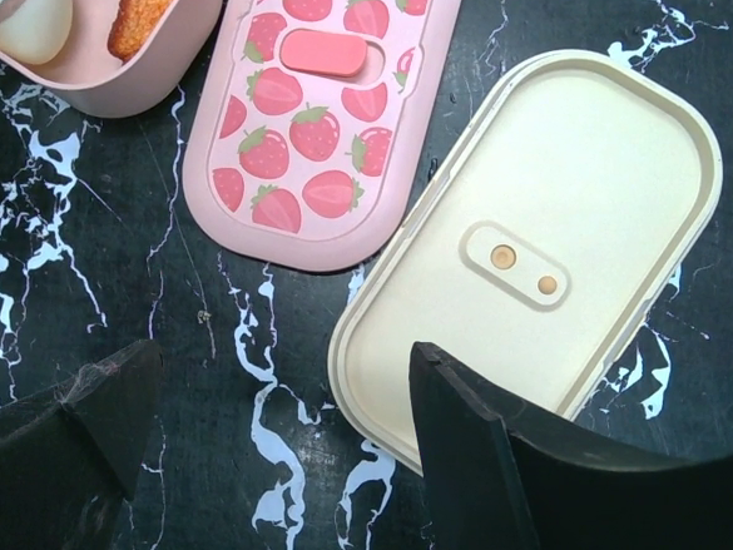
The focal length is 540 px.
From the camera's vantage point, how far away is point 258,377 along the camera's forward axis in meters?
0.240

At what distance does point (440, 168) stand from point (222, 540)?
7.46 inches

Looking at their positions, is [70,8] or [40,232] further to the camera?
[40,232]

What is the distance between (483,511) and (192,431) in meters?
0.183

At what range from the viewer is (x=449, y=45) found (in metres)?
0.250

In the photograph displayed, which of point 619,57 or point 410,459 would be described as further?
point 619,57

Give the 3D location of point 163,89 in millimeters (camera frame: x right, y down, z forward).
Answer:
(-92, -84, 239)

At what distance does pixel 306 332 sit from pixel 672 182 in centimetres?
16.4

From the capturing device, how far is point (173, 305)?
245 mm

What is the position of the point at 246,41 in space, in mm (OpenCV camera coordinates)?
(-55, -105, 243)

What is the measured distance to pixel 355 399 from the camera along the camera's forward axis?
0.229 meters

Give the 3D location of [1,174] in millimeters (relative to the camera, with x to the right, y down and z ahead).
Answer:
(-182, -50, 253)

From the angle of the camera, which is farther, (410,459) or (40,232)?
(40,232)

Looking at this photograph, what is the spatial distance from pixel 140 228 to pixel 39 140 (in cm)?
7.1

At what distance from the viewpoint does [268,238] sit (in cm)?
23.6

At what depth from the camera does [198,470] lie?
0.237m

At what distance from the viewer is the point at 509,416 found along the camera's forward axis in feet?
0.302

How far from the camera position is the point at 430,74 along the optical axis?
240 millimetres

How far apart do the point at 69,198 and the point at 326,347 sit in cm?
14.5

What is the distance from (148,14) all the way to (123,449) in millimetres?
196

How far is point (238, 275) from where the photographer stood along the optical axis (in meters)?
0.245
